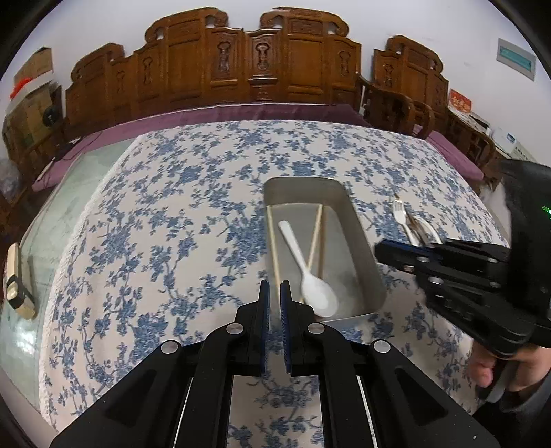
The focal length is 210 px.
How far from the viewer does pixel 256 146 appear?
0.464 m

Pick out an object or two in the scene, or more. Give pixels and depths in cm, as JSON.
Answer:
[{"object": "white plastic spoon", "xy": [319, 296], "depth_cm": 23.3}, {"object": "fork", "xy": [401, 216], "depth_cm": 33.6}, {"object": "purple cushion", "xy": [241, 113], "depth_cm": 90.0}, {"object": "grey metal tray", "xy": [358, 234], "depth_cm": 26.3}]

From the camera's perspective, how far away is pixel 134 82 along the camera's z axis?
0.840 meters

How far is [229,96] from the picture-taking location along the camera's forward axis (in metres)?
1.005

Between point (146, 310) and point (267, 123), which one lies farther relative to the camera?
point (267, 123)

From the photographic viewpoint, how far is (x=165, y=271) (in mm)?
257

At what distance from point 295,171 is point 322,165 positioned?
6.7 centimetres

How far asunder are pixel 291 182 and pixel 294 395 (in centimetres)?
28.0

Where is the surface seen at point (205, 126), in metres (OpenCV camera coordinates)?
(-0.204, -0.316, 0.543)

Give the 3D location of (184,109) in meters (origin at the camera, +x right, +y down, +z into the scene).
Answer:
(-0.537, -0.742, 1.011)

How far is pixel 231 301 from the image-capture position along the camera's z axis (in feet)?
0.783

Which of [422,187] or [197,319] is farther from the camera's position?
[422,187]

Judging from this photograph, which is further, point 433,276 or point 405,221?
point 405,221

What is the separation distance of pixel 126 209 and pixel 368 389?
0.427 meters

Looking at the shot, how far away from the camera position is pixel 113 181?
38.3 centimetres

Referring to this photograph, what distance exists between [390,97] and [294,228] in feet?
2.922

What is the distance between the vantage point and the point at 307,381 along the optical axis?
7.18 inches

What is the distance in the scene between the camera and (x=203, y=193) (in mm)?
356
